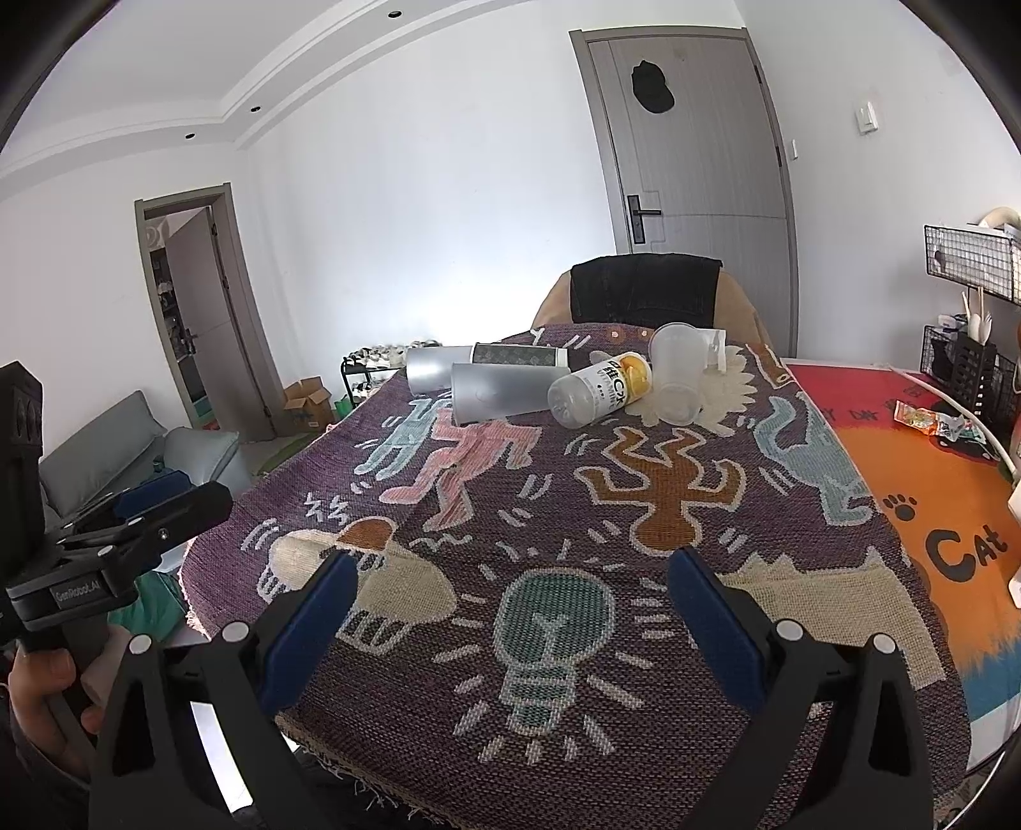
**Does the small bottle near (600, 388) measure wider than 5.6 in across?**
Nope

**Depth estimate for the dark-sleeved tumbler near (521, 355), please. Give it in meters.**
Around 0.543 m

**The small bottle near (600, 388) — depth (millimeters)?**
Around 435 mm

